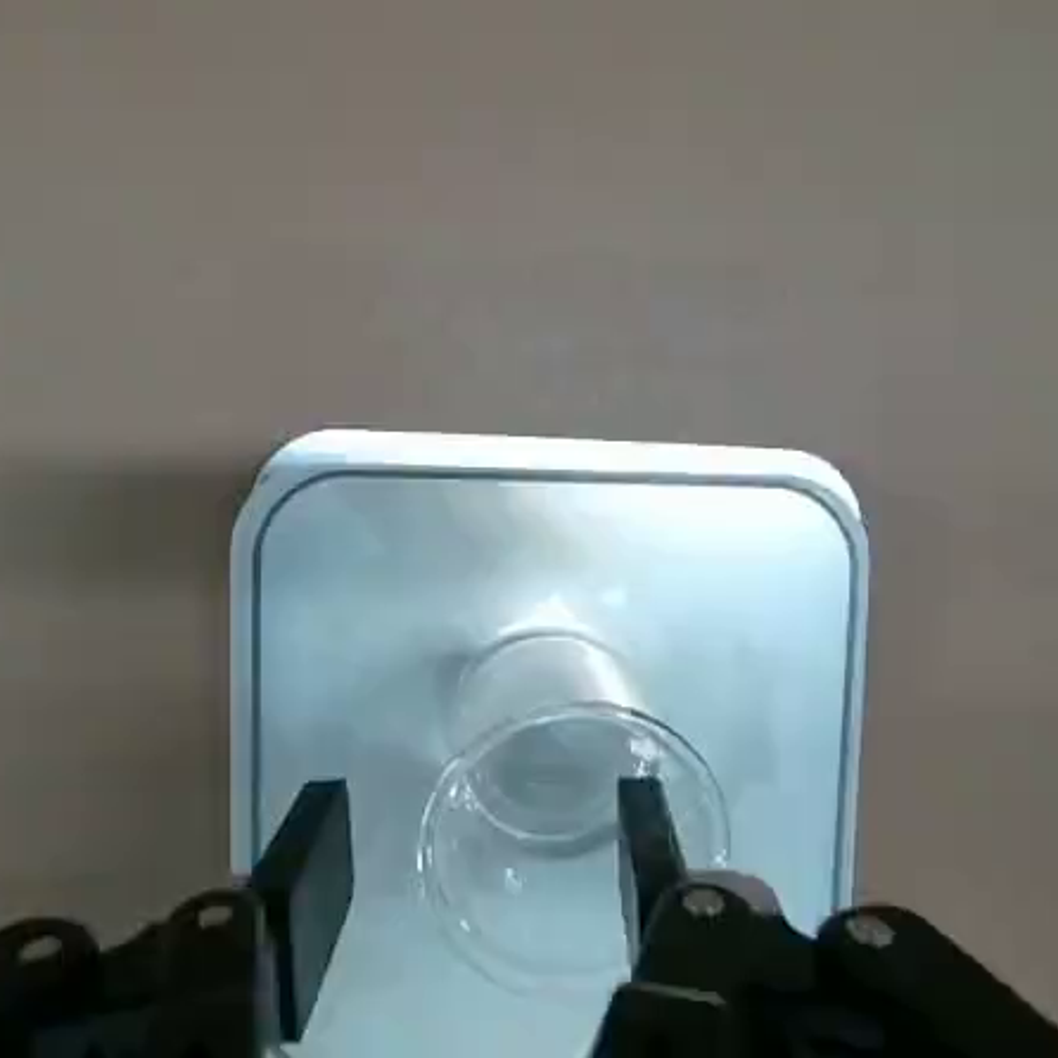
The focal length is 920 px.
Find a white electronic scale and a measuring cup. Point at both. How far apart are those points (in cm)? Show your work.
White electronic scale: at (335, 561), depth ≈ 20.0 cm
Measuring cup: at (572, 848), depth ≈ 20.6 cm
Offset across the image ≈ 8.3 cm
Depth offset = 20.6 - 20.0 = 0.6 cm
Straight-line distance = sqrt(offset across the image^2 + depth offset^2) = sqrt(8.3^2 + 0.6^2) = 8.3 cm
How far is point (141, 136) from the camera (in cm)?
22.4
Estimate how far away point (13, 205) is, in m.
0.223
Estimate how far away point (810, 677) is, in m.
0.209
